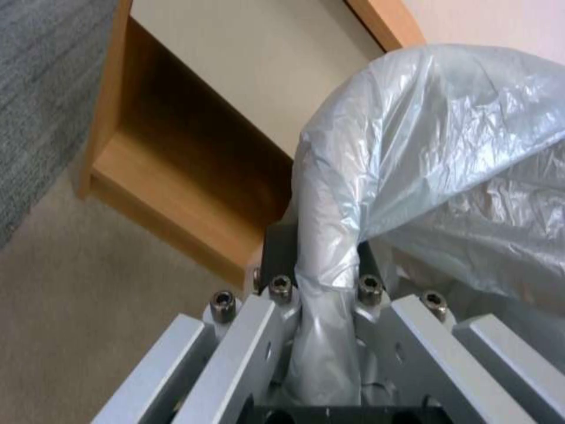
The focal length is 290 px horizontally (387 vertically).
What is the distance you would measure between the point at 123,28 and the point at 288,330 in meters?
0.321

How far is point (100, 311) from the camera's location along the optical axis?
420 millimetres

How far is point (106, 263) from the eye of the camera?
17.71 inches

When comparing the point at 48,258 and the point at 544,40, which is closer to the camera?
the point at 48,258

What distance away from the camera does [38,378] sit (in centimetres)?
35.2

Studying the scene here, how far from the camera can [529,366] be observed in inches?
2.71

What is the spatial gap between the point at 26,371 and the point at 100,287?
11.0 centimetres

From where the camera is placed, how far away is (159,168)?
19.37 inches

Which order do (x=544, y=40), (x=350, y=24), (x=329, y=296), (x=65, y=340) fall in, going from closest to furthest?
(x=329, y=296), (x=350, y=24), (x=65, y=340), (x=544, y=40)

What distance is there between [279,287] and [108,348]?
0.416 meters

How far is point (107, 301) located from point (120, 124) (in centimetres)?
21.5

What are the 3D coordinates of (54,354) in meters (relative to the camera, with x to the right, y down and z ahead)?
(-0.299, 0.139, 0.369)

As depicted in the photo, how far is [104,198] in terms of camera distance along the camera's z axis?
0.466 meters

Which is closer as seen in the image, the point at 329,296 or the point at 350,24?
the point at 329,296

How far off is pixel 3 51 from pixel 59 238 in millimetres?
280

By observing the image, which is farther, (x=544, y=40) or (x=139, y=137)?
(x=544, y=40)

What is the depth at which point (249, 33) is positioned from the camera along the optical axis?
0.960 ft

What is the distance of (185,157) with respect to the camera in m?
0.539

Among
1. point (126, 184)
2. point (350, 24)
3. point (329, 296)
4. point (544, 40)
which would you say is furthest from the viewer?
point (544, 40)

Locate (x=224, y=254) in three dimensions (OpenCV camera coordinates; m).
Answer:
(-0.105, 0.055, 0.509)

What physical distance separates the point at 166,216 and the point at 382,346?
1.425 ft

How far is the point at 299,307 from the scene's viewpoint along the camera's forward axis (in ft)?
0.329

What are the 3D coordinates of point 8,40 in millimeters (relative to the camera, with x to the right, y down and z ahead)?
(-478, -223, 495)
